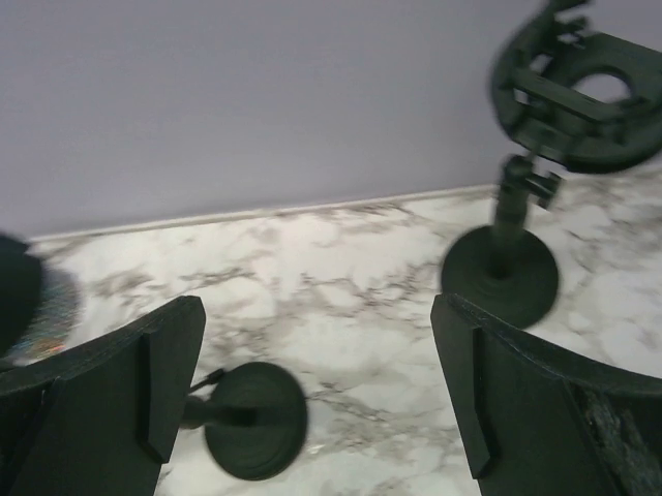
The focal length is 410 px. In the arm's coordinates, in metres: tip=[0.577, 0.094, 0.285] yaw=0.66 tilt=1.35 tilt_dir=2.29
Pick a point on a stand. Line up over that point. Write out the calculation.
Stand: at (253, 415)
Spot straight below the gripper: (404, 395)
Error right in the image ≈ -0.143 m
Error up in the image ≈ -0.014 m
Image right, in the arm's axes = (cos(yaw), sin(yaw)) = (cos(0.66), sin(0.66)) = (0.790, 0.613)
Image up, in the arm's axes = (-sin(yaw), cos(yaw)) = (-0.613, 0.790)
Move = error right × image right + error up × image up = -0.143 × (0.790, 0.613) + (-0.014) × (-0.613, 0.790) = (-0.104, -0.099) m
Target = tip + move = (0.577, 0.094) + (-0.104, -0.099) = (0.473, -0.005) m
Distance to move = √((-0.104)² + (-0.099)²) = 0.144 m
Lined up before moving (within 0.02 m)? 0.144 ≥ 0.02, so no
